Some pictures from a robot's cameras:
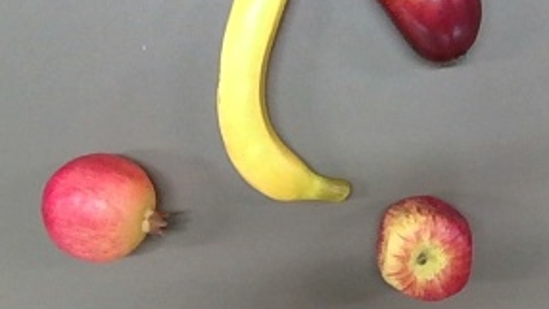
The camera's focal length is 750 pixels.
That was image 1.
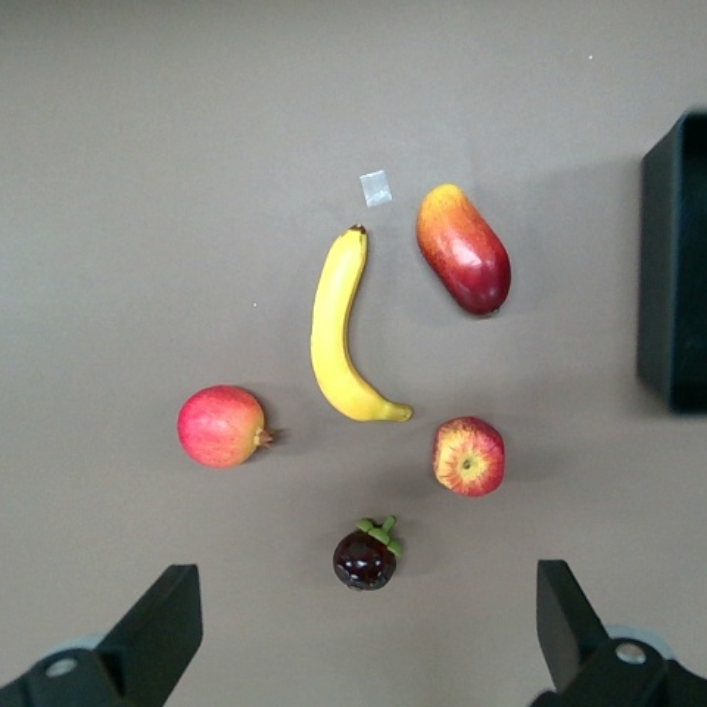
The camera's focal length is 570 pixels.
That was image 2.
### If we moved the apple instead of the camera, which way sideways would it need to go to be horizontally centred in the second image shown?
left

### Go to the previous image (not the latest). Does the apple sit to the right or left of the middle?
right

